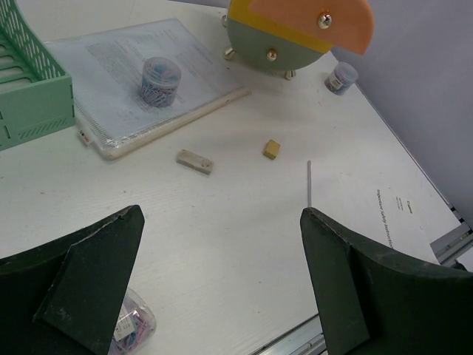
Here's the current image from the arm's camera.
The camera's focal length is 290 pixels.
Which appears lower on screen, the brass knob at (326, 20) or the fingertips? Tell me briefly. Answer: The fingertips are lower in the image.
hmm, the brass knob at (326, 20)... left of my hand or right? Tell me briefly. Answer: My answer: right.
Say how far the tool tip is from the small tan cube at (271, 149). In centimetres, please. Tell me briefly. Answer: Distance is 38.2 cm.
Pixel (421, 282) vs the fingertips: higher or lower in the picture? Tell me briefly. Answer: In the picture, pixel (421, 282) appears lower than the fingertips.
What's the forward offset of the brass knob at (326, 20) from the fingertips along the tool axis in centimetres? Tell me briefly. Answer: About 37.8 cm along the axis.
